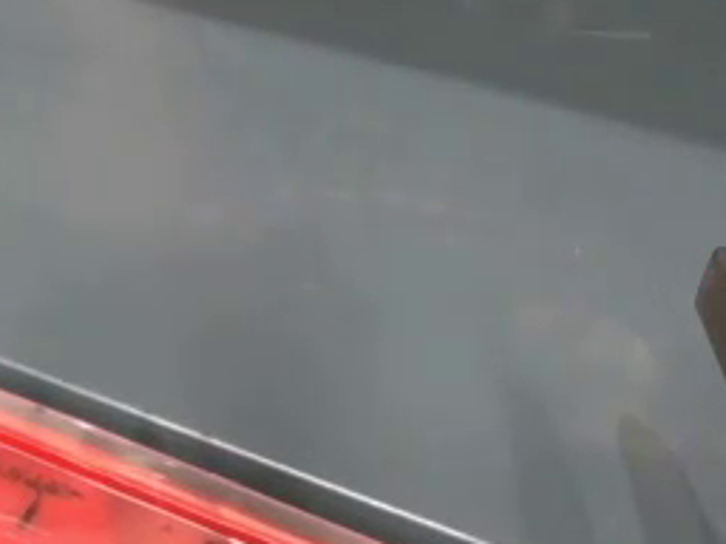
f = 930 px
Estimate the camera's range to the spot at pixel x=455, y=264.
In camera coordinates, the spot at pixel x=455, y=264 has a depth of 21 cm.
Q: distance between the spot at pixel x=168, y=228 and the spot at pixel x=551, y=341?
The actual distance between the spot at pixel x=168, y=228 and the spot at pixel x=551, y=341 is close to 9 cm.
Which is nearer in depth, the spot at pixel x=168, y=228 or the spot at pixel x=455, y=519?
Comparing the spot at pixel x=168, y=228 with the spot at pixel x=455, y=519, the nearer to the camera is the spot at pixel x=455, y=519.
Could you check if the spot at pixel x=75, y=344 is closer to the camera than 10 cm?
No.
I'm checking: the spot at pixel x=412, y=120 further than 34 cm from the camera?
No.
Give me the depth of the spot at pixel x=480, y=225.
The distance between the lens and the spot at pixel x=480, y=225 is 22 cm.
What depth does the camera see the spot at pixel x=551, y=341 at?
Seen from the camera, the spot at pixel x=551, y=341 lies at a depth of 20 cm.
